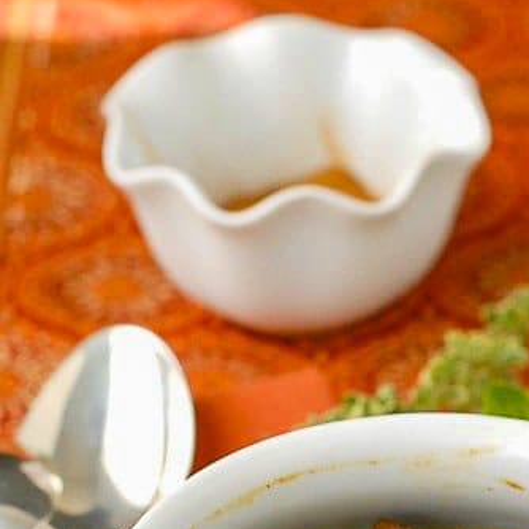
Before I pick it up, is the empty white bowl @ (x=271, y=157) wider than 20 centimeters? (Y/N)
N.
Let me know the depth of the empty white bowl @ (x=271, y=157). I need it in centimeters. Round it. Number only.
70
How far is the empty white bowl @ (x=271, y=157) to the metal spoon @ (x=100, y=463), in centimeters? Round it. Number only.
14
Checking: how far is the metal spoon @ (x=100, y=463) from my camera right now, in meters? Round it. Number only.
0.58
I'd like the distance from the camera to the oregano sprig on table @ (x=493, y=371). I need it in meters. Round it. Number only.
0.61
